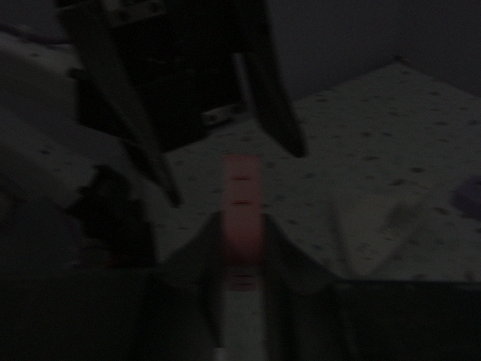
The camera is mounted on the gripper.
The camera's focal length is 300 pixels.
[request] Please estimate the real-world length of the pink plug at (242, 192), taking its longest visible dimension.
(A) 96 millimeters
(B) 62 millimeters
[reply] B
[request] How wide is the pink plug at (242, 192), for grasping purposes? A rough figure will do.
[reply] 16 millimeters
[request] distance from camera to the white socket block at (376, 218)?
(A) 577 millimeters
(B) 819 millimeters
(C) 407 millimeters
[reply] C
